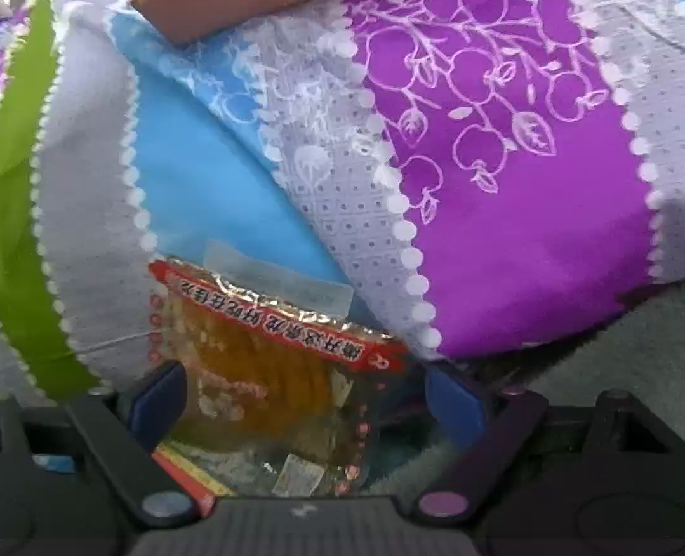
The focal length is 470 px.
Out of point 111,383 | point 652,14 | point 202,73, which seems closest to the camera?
point 652,14

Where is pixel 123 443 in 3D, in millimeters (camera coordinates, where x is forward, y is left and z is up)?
(69, 36, -28)

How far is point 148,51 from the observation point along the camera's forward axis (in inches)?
6.63

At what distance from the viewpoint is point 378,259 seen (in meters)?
0.146

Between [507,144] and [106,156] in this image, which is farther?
[106,156]

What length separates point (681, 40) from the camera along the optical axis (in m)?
0.107

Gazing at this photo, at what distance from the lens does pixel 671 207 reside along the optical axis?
0.362ft

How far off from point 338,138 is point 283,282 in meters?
0.051

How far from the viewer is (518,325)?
14.1 centimetres

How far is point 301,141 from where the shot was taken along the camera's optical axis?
14.7 cm

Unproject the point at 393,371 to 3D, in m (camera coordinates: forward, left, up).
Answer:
(0.147, -0.017, -0.030)

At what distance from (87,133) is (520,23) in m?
0.180

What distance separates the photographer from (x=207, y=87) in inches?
5.93

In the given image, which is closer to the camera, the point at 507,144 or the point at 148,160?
the point at 507,144

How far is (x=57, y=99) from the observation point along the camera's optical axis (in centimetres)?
19.2

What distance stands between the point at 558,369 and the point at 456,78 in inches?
4.05

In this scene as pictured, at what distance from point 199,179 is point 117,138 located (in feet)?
0.161
